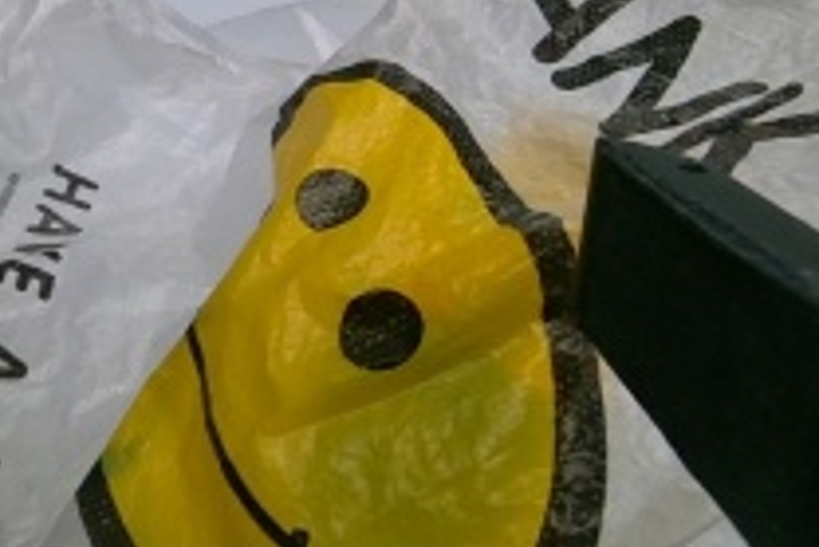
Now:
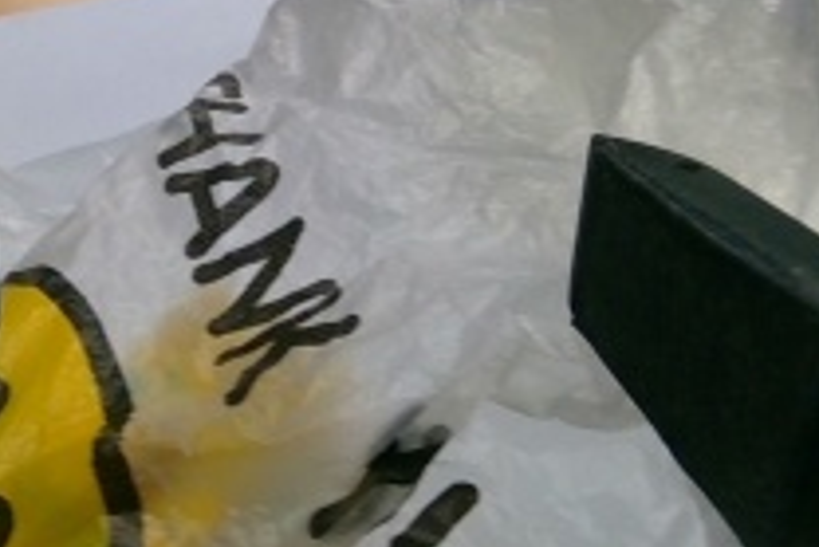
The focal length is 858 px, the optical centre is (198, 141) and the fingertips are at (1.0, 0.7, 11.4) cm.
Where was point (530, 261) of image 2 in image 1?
out of view
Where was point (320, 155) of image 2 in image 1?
out of view
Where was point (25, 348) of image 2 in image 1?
[377, 141]
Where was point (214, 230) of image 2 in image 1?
[570, 32]
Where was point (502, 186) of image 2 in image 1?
out of view
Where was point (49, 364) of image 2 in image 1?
[414, 159]
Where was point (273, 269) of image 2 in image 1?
[665, 72]
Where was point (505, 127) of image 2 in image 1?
out of view
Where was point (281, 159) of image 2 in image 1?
out of view
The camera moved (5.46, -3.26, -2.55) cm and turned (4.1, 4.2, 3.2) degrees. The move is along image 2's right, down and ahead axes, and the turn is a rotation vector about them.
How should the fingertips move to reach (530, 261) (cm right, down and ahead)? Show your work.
In image 1: out of view, so can't triangulate
Depth ≈ 15.2 cm
Right of the camera = (x - centre x) × depth / focal length = (530 - 198) × 15.2 / 858 = 5.9 cm
Down from the camera = (y - centre y) × depth / focal length = (261 - 141) × 15.2 / 858 = 2.1 cm
From the fingertips = (right, down, depth) - fingertips = (5.9, 2.1, 15.2) - (1.0, 0.7, 11.4) = (4.9, 1.4, 3.8) cm
Between the fingers? no
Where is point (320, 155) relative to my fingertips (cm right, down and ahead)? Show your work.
In image 1: out of view, so can't triangulate
Depth ≈ 19.6 cm
Right of the camera = (x - centre x) × depth / focal length = (320 - 198) × 19.6 / 858 = 2.8 cm
Down from the camera = (y - centre y) × depth / focal length = (155 - 141) × 19.6 / 858 = 0.3 cm
From the fingertips = (right, down, depth) - fingertips = (2.8, 0.3, 19.6) - (1.0, 0.7, 11.4) = (1.8, -0.4, 8.2) cm
Between the fingers? no
